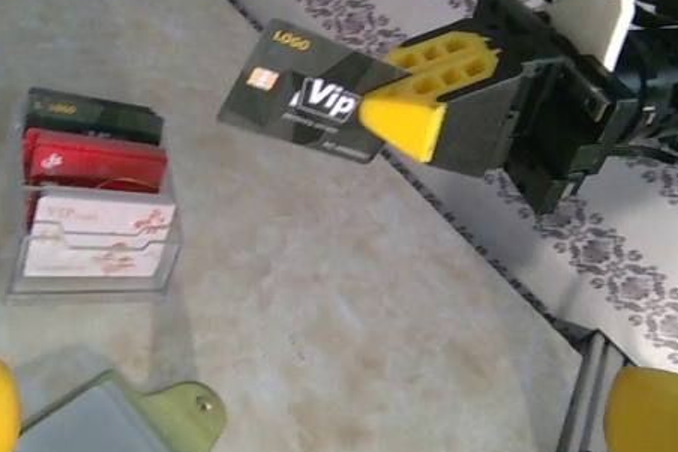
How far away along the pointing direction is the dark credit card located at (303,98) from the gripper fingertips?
About 178 mm
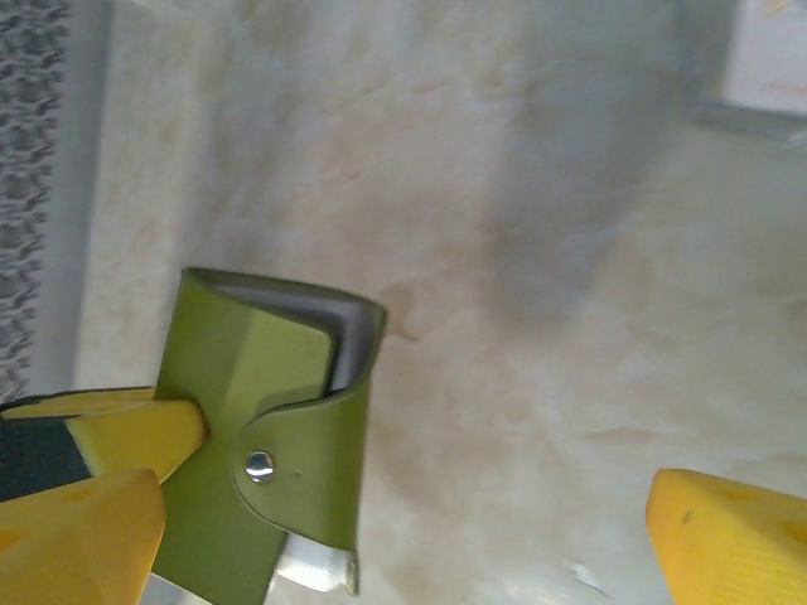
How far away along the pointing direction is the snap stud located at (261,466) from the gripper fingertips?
About 53 mm
